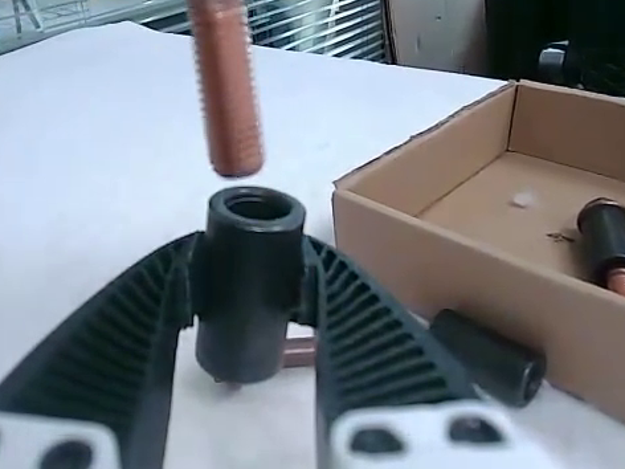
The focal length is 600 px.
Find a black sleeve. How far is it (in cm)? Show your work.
Pixel: (248, 273)
Edges: (247, 186), (259, 380)
Size in the image = √((259 − 247)² + (380 − 186)²) = 194 px
Real size ≈ 4.1 cm
Depth = focal length × real size ÷ size in the image = 600 × 4.1 ÷ 194 = 12.7 cm
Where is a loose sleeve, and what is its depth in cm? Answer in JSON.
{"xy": [487, 357], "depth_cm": 20.4}
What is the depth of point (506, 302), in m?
0.205
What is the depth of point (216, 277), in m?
0.120
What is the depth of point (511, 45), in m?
2.027
